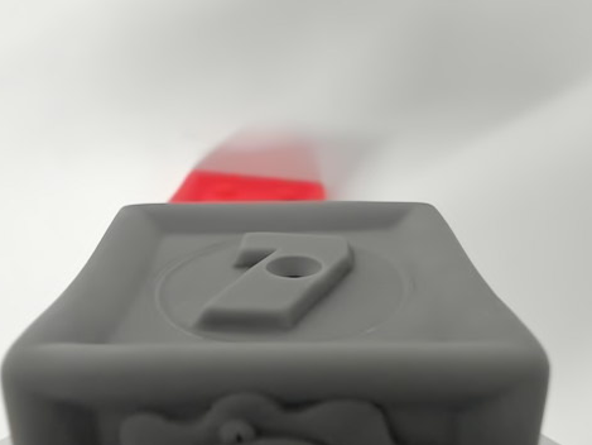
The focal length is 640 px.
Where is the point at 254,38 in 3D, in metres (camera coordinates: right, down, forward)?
(-0.016, -0.069, 0.241)

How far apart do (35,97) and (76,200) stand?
4.2 centimetres

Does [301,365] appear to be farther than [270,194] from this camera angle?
No

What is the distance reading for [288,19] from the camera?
23.9 centimetres

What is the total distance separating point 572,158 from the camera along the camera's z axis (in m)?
0.253

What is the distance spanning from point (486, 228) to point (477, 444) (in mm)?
196

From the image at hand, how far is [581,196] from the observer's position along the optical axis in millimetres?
257

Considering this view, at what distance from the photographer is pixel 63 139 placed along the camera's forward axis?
0.831 feet

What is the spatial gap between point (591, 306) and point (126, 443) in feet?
0.808

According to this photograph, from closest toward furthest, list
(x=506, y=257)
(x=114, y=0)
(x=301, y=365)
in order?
(x=301, y=365)
(x=114, y=0)
(x=506, y=257)

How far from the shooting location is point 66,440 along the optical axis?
0.071 m

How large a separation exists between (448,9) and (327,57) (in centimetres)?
4.8

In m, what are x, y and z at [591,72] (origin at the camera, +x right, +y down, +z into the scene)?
(0.112, -0.057, 0.243)

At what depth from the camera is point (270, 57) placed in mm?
243

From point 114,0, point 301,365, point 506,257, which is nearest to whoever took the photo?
point 301,365

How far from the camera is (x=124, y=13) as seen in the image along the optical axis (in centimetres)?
23.9

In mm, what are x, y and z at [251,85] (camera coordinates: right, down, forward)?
(-17, -53, 246)

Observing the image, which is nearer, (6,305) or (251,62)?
(251,62)

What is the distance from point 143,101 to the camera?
249 millimetres

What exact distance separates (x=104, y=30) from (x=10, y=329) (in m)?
0.134

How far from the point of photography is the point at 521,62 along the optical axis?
242 mm

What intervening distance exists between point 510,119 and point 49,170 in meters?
0.183

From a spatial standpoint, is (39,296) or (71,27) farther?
(39,296)
